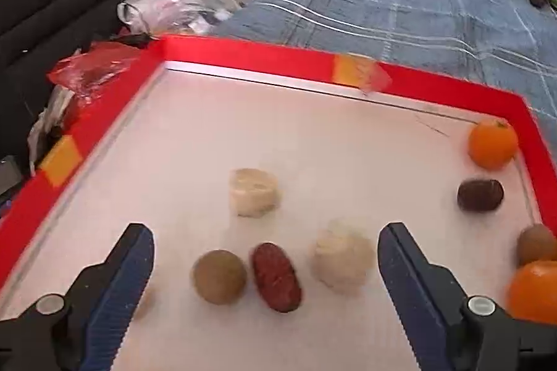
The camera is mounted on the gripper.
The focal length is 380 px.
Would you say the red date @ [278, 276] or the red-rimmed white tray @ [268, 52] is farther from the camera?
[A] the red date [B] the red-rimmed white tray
B
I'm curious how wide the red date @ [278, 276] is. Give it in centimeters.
1.7 centimeters
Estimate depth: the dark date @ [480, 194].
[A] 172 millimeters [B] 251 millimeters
A
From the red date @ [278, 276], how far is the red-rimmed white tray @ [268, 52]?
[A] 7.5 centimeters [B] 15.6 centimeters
B
